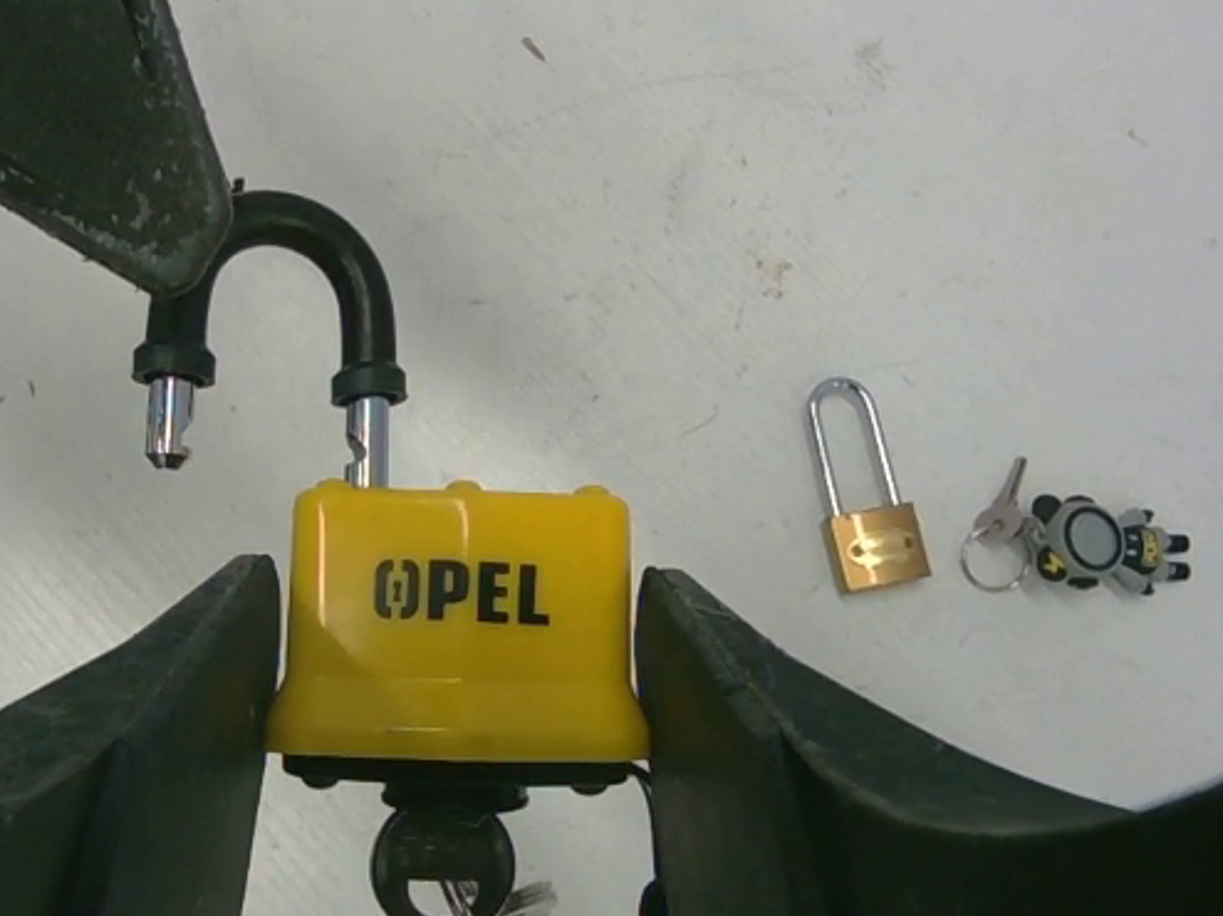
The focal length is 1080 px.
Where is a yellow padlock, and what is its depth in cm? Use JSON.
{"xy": [875, 538], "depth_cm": 36.2}
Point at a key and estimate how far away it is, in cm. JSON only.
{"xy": [998, 526], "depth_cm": 36.9}
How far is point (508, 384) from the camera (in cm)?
38.3
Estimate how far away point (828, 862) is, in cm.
7.0
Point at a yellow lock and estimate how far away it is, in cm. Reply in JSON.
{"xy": [459, 587], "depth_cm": 13.2}
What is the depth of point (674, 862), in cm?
12.0
